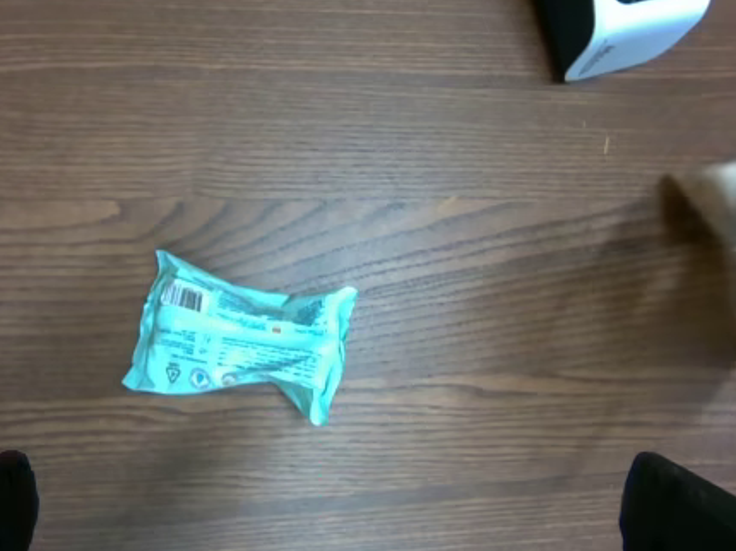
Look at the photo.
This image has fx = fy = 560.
### State the lateral offset of the teal packet near <228, 336> with respect to the gripper tips. A rough figure will do.
Should be 0.05m left.

### Forward distance along the gripper's axis, fingertips to the teal packet near <228, 336>? A rough figure will do.
The teal packet near <228, 336> is 0.21m ahead.

